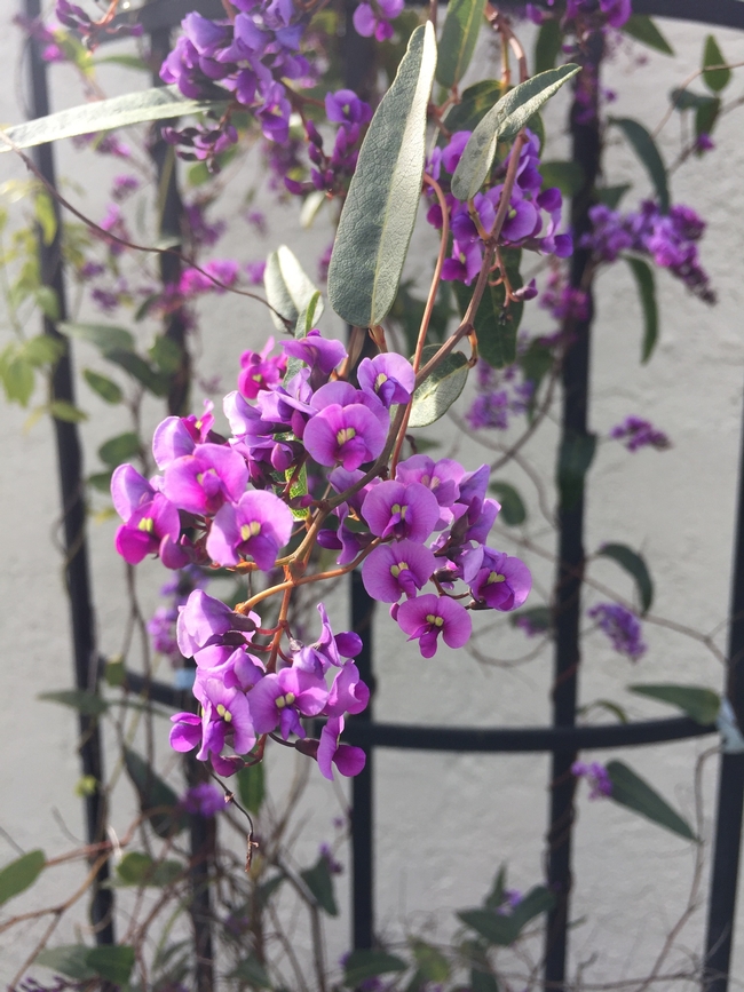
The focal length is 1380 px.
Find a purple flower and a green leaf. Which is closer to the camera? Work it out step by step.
Purple flower: at (250, 530), depth ≈ 24.5 cm
Green leaf: at (384, 193), depth ≈ 27.6 cm
Comparison: 24.5 < 27.6
Closer: purple flower
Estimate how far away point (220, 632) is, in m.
0.253
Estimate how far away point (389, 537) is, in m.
0.256
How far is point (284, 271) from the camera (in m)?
0.364
